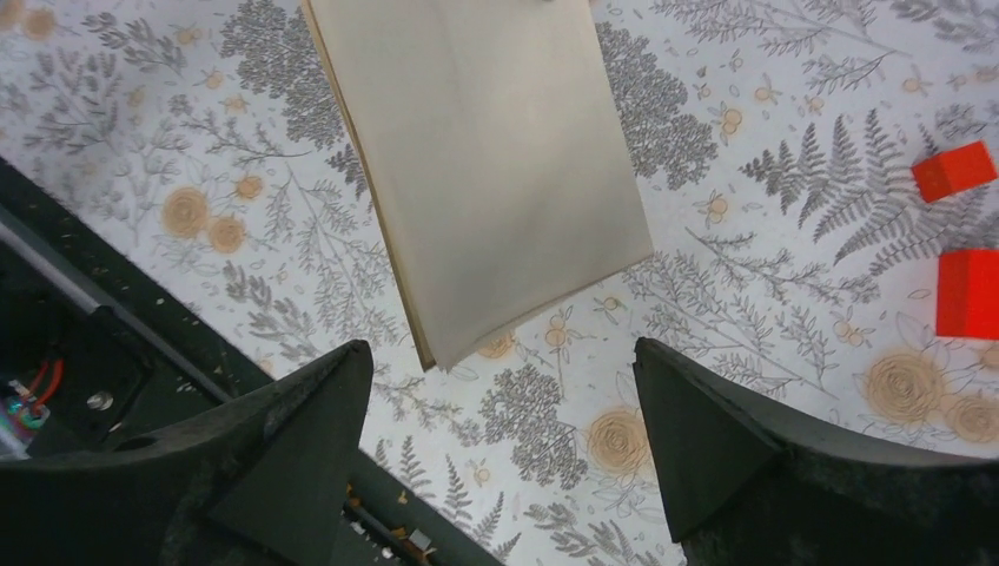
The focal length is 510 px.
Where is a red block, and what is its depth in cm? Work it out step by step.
Pixel: (959, 170)
Edge pixels: (948, 150), (961, 190)
Size in the image = √((961 - 948)² + (190 - 150)²) = 42 px
True size ≈ 2.4 cm
Depth = focal length · true size / size in the image = 510 · 2.4 / 42 = 29.1 cm
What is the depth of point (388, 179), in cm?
12.5
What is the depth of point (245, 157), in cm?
38.2
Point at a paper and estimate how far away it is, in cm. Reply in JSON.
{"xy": [469, 77], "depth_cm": 13.9}
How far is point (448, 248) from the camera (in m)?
0.14
